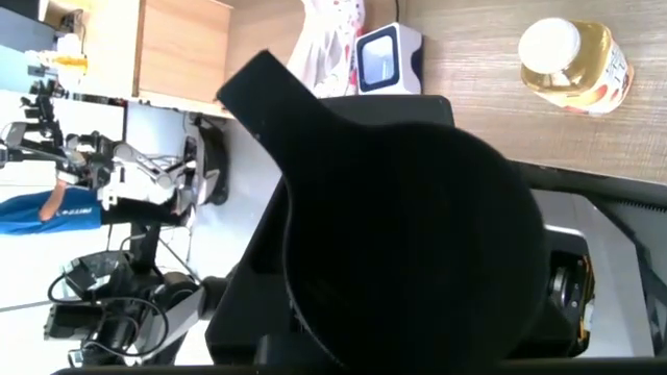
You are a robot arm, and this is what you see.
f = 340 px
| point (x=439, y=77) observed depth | 48.4 centimetres |
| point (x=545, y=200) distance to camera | 91.0 centimetres |
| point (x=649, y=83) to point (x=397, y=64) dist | 27.4 centimetres |
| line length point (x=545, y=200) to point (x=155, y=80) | 110.3 centimetres |
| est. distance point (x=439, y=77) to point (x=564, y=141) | 17.9 centimetres |
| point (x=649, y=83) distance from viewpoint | 36.0 centimetres |
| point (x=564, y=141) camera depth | 41.4 centimetres |
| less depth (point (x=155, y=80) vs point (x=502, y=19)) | Point (x=502, y=19) |
